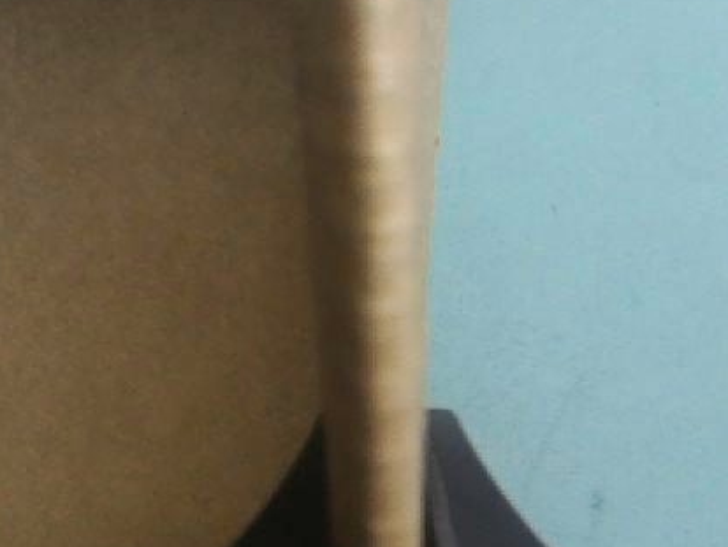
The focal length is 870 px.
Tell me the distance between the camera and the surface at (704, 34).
It's about 49.3 cm away.
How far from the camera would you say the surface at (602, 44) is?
Looks like 49.0 cm.
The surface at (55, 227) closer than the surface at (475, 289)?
yes
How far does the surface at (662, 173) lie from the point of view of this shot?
I'd estimate 46.0 cm.
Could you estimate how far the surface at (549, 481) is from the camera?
Roughly 40.2 cm.
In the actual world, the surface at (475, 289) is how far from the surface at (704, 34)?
roughly 20.8 cm
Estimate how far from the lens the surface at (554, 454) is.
I'd estimate 40.6 cm.
